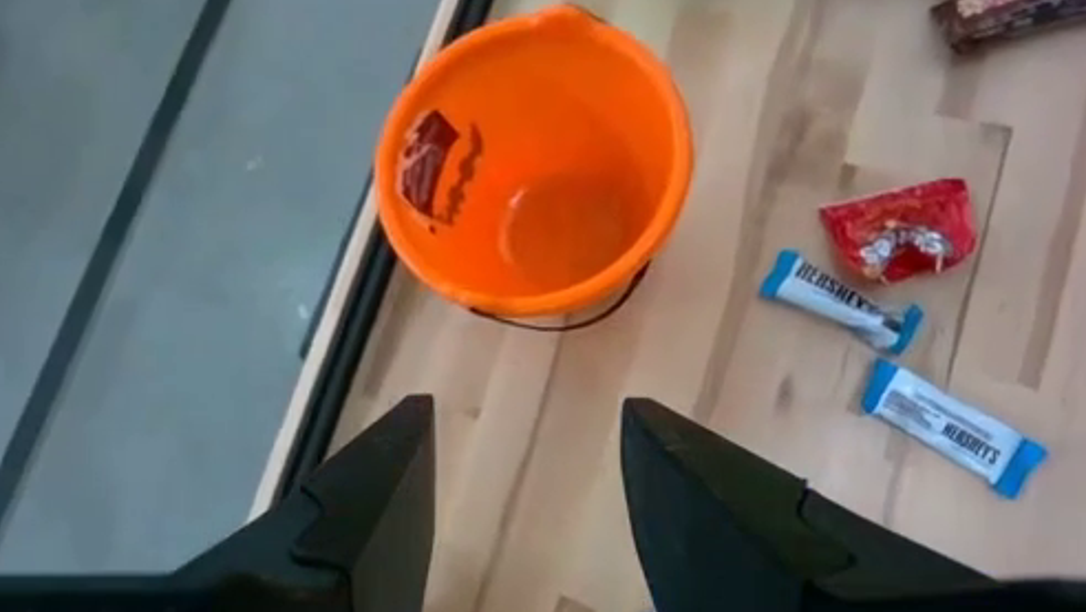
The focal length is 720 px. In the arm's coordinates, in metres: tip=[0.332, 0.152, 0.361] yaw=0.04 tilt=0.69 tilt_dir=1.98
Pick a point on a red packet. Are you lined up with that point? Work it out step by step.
Red packet: pixel (903, 233)
Spot straight below the gripper: (653, 494)
Offset right in the image ≈ 0.157 m
Offset up in the image ≈ 0.148 m
Image right, in the arm's axes = (cos(yaw), sin(yaw)) = (cos(0.04), sin(0.04)) = (0.999, 0.040)
Image up, in the arm's axes = (-sin(yaw), cos(yaw)) = (-0.040, 0.999)
Move = offset right × image right + offset up × image up = 0.157 × (0.999, 0.040) + 0.148 × (-0.040, 0.999) = (0.151, 0.154) m
Target = tip + move = (0.332, 0.152) + (0.151, 0.154) = (0.483, 0.306) m
Distance to move = √(0.151² + 0.154²) = 0.216 m
Lined up (within 0.02 m)? 0.216 ≥ 0.02, so no
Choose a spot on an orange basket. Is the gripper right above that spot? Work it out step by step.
Orange basket: pixel (535, 153)
Spot straight below the gripper: (653, 494)
Offset right in the image ≈ -0.059 m
Offset up in the image ≈ 0.222 m
Image right, in the arm's axes = (cos(yaw), sin(yaw)) = (cos(0.04), sin(0.04)) = (0.999, 0.040)
Image up, in the arm's axes = (-sin(yaw), cos(yaw)) = (-0.040, 0.999)
Move = offset right × image right + offset up × image up = -0.059 × (0.999, 0.040) + 0.222 × (-0.040, 0.999) = (-0.068, 0.219) m
Target = tip + move = (0.332, 0.152) + (-0.068, 0.219) = (0.264, 0.371) m
Distance to move = √((-0.068)² + 0.219²) = 0.229 m
Lined up (within 0.02 m)? 0.229 ≥ 0.02, so no
